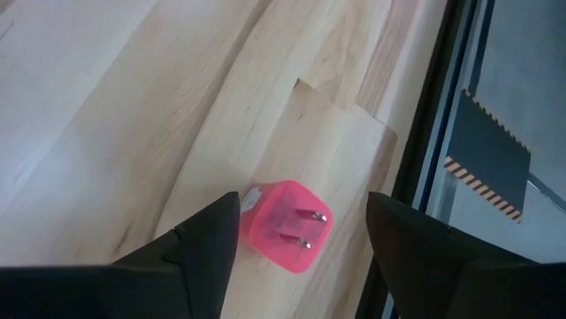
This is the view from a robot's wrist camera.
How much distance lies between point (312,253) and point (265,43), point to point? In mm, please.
123 millimetres or so.
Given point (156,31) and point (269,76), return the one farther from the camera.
Looks like point (269,76).
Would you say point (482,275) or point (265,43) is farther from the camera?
Point (265,43).
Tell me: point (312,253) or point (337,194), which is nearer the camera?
Pretty sure it's point (312,253).
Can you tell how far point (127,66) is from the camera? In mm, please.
I'd say 141 millimetres.
